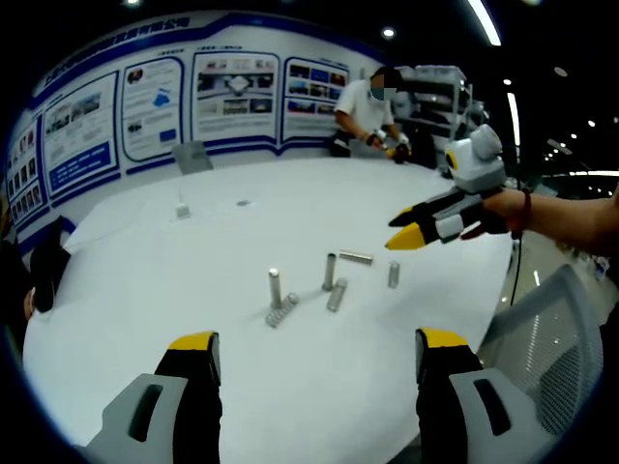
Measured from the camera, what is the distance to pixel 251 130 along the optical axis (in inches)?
78.04

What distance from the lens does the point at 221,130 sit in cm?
179.0

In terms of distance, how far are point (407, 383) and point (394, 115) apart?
2904 mm

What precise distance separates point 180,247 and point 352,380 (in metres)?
0.375

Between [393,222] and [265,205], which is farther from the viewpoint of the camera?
[265,205]

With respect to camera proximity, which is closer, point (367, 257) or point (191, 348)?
point (191, 348)

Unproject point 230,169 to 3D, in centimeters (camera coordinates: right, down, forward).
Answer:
(-42.2, -33.9, 93.8)

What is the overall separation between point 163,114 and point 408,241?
2282 mm

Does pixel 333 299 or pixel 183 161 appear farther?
pixel 183 161

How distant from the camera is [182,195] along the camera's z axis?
1.998ft

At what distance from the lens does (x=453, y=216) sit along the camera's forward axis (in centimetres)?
18.6

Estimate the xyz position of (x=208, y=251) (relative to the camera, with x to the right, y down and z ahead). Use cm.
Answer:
(-19.6, 2.8, 34.5)

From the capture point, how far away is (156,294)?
23.8cm

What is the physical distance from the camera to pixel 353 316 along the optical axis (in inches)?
9.73

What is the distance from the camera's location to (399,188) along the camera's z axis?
79.6 cm

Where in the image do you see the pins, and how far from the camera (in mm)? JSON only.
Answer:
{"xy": [276, 286], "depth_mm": 233}

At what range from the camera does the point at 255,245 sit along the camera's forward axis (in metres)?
0.377

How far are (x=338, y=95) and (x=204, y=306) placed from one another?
2920 millimetres
